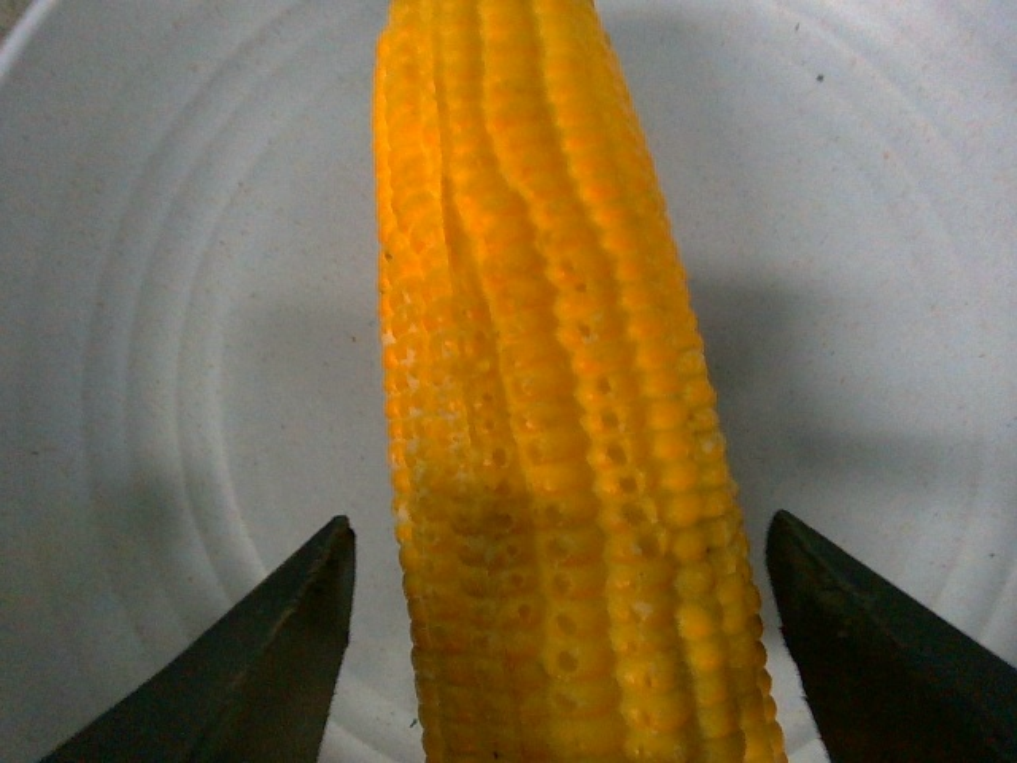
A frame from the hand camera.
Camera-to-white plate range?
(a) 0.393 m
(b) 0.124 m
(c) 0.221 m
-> b
